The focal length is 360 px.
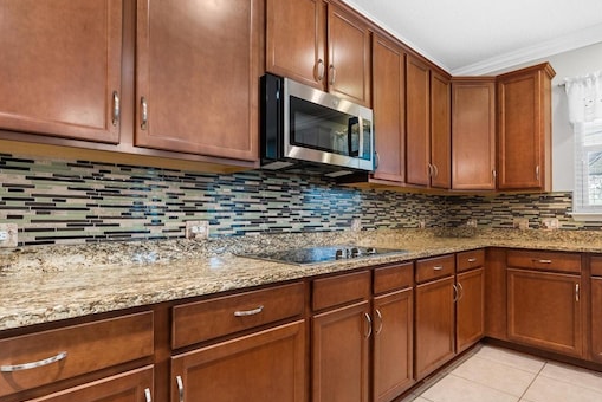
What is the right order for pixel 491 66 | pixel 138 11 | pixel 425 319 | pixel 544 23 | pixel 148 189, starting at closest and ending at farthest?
pixel 138 11 < pixel 148 189 < pixel 425 319 < pixel 544 23 < pixel 491 66

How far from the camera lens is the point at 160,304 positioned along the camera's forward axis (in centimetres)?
108

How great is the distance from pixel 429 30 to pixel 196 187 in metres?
2.23

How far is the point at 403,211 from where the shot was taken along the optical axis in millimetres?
3224

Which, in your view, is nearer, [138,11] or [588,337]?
[138,11]

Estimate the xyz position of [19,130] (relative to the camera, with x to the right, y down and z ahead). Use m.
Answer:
(-0.84, -0.21, 1.09)

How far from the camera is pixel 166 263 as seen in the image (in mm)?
1627

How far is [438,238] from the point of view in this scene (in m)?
3.50

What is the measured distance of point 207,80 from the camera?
5.03 feet

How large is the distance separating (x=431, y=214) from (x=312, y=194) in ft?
5.42

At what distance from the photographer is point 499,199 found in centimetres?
341

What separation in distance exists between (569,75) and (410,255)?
2317 millimetres

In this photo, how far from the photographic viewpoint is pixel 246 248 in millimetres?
1976

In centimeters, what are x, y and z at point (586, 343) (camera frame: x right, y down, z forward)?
(196, 98, 247)

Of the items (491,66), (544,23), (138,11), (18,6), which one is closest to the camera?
(18,6)

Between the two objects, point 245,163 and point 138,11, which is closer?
point 138,11

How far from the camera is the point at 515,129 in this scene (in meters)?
3.07

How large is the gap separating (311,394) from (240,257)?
27.9 inches

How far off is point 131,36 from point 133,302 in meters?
0.95

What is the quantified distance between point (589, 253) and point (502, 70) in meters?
1.82

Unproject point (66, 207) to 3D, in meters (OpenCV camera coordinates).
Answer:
(-0.92, 0.03, 1.42)

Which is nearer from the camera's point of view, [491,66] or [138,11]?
[138,11]

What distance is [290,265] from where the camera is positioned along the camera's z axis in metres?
1.51
